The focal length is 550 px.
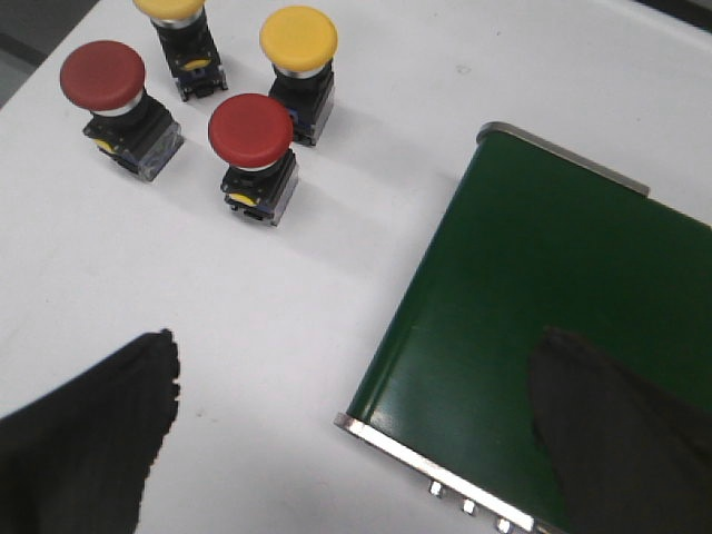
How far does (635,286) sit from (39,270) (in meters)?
0.295

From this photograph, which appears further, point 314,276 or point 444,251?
point 314,276

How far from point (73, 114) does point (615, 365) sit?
32.9cm

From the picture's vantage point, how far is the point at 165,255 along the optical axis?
300 millimetres

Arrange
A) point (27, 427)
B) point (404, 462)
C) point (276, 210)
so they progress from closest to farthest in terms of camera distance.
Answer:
point (27, 427)
point (404, 462)
point (276, 210)

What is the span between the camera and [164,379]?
10.6 centimetres

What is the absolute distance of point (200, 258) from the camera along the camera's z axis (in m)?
0.300

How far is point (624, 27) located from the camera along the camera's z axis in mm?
377

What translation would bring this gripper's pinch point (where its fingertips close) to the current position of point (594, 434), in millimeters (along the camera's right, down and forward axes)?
(40, -1, -24)

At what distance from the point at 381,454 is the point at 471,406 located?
0.252ft

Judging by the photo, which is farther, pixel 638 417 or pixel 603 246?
pixel 603 246

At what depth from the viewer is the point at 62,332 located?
0.283m

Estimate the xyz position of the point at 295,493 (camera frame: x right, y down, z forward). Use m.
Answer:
(-0.030, 0.120, 0.267)

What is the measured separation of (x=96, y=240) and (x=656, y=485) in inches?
11.52

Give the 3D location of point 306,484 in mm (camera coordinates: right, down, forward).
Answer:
(-25, 117, 269)

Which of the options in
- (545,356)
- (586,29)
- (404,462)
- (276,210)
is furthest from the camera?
(586,29)

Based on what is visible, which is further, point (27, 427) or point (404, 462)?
point (404, 462)

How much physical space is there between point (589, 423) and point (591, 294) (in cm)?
15.7

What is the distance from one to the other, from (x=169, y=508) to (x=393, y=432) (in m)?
0.124

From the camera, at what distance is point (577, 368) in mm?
98

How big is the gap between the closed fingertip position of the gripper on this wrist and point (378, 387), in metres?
0.106

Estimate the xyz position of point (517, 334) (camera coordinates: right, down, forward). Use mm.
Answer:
(67, 38, 230)

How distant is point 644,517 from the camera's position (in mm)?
78

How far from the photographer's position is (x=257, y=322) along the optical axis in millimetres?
291

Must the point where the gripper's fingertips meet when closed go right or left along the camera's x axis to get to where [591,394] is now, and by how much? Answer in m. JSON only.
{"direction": "right", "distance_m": 0.040}

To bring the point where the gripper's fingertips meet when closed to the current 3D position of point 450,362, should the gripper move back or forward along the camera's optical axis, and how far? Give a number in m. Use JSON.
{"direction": "forward", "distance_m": 0.108}

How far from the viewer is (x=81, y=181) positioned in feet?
1.027
